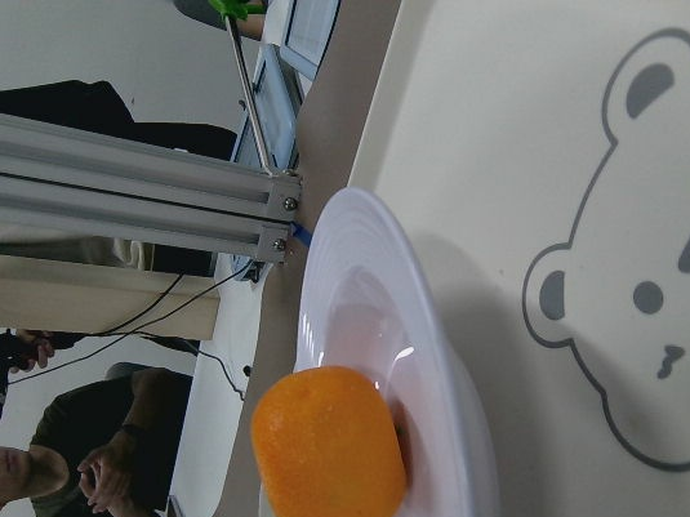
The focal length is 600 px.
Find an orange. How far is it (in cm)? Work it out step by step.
Position in the image: (329, 473)
Opposite edges: (259, 474), (397, 440)
Size in the image = √((397 - 259)² + (474 - 440)²) = 142 px
Physical size ≈ 5.0 cm
Depth = focal length × physical size / size in the image = 600 × 5.0 / 142 = 21.1 cm
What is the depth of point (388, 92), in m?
0.32
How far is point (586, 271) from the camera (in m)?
0.19
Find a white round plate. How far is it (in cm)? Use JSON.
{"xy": [437, 375], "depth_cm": 14.2}
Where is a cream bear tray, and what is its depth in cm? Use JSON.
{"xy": [541, 156], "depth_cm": 21.7}
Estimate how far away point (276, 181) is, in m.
0.43
